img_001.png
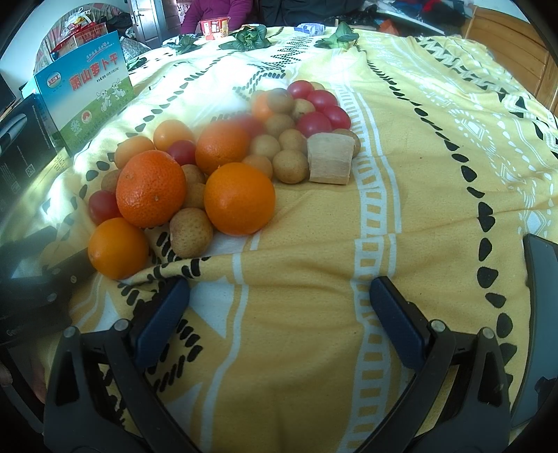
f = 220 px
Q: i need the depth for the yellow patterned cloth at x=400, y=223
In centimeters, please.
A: ~10.2 cm.
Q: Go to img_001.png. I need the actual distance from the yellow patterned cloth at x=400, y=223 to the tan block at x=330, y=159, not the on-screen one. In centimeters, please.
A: ~5.4 cm.
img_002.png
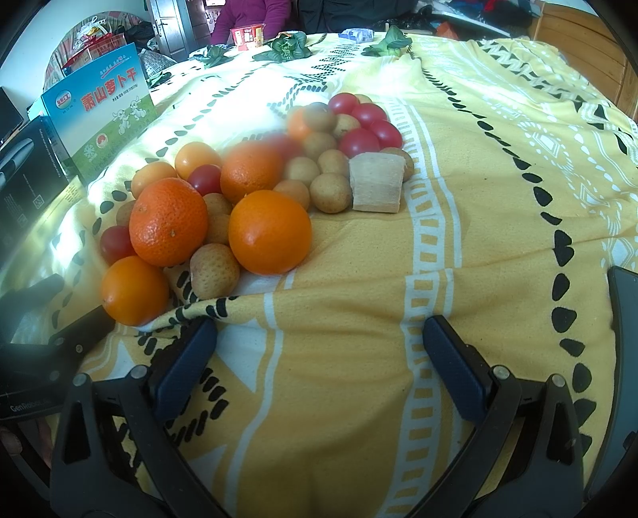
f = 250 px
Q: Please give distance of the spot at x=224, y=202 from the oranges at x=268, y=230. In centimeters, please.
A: ~5.3 cm.
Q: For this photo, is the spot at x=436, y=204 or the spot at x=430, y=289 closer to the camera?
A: The spot at x=430, y=289.
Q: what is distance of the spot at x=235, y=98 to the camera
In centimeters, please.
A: ~25.8 cm.
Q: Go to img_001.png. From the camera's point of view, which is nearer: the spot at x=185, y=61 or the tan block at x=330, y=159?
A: The tan block at x=330, y=159.
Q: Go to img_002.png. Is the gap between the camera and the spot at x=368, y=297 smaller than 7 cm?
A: No.
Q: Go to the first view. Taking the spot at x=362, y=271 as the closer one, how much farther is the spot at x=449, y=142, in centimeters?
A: ~3.8 cm.
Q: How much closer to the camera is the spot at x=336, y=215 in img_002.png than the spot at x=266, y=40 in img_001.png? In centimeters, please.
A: 27.7 cm.
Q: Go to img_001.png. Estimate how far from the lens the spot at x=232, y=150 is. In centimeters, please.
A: ~12.3 cm.
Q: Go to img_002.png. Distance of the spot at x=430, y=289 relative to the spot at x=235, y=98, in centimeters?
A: ~30.9 cm.
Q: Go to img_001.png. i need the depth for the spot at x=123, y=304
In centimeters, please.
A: ~8.1 cm.
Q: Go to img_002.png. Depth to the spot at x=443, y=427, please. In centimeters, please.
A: ~6.1 cm.
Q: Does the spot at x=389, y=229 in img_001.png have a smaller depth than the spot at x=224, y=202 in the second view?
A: Yes.
